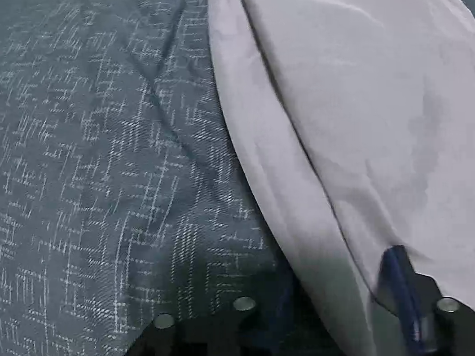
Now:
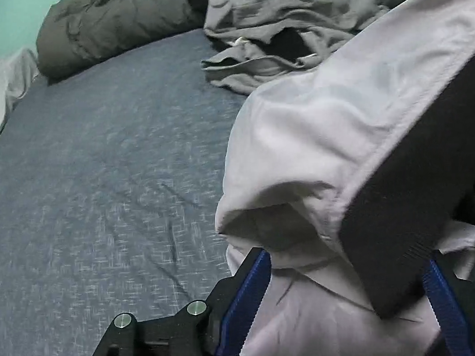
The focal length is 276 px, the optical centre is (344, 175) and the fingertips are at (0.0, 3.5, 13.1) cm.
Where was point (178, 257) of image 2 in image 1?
[171, 53]
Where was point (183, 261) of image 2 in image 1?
[178, 59]
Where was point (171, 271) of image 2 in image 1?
[153, 73]
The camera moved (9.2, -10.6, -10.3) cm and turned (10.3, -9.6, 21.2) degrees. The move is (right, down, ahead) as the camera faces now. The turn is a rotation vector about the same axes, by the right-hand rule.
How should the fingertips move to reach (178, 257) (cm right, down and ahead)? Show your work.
In image 1: (171, 53)
Lens distortion: too large to triangulate
Estimated depth ≈ 27.2 cm
Right of the camera ≈ -19.5 cm
Down from the camera ≈ 9.5 cm
Offset = (right, down, depth) - fingertips = (-19.5, 9.5, 27.2) - (0.0, 3.5, 13.1) = (-19.5, 6.0, 14.1) cm
If I closed now, would that point be between the fingertips? no
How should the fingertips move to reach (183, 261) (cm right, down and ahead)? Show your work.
In image 1: (178, 59)
Lens distortion: too large to triangulate
Estimated depth ≈ 27.1 cm
Right of the camera ≈ -18.8 cm
Down from the camera ≈ 9.9 cm
Offset = (right, down, depth) - fingertips = (-18.8, 9.9, 27.1) - (0.0, 3.5, 13.1) = (-18.8, 6.4, 14.0) cm
If I closed now, would that point be between the fingertips? no
